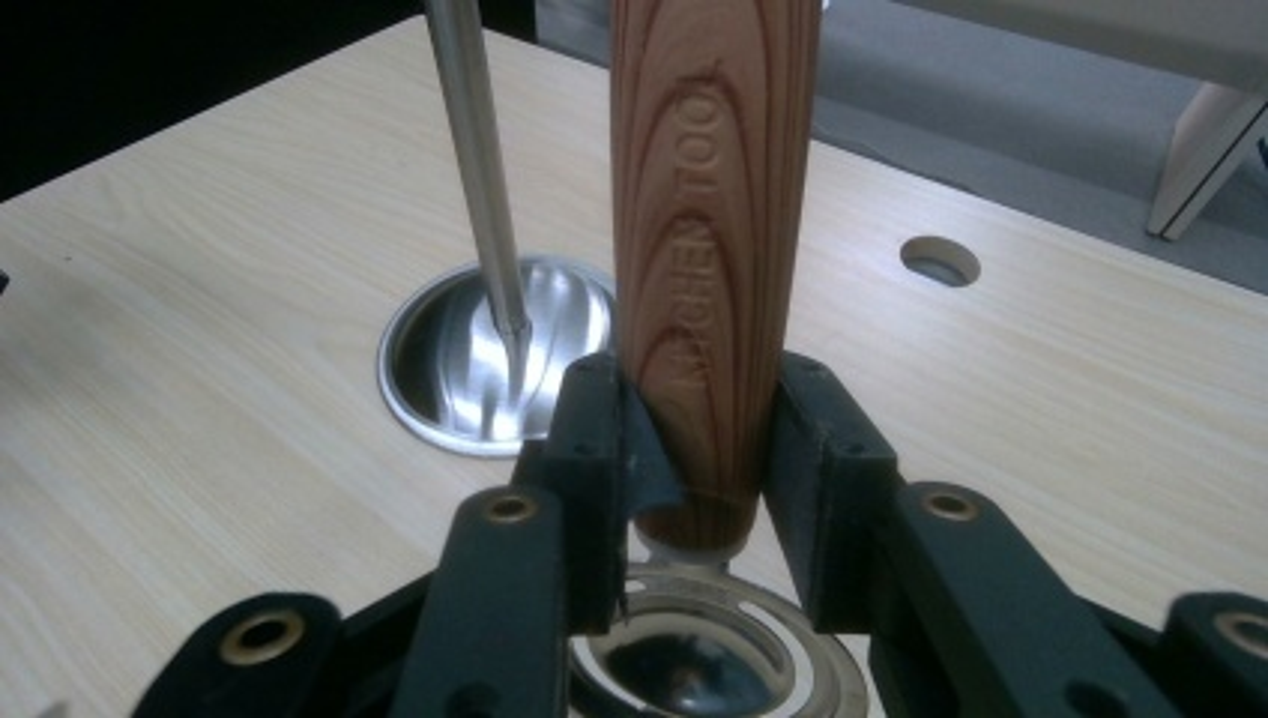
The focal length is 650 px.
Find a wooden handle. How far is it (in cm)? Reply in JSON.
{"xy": [710, 55], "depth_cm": 7.2}
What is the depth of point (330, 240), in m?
0.414
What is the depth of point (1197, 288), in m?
0.387
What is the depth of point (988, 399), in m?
0.339
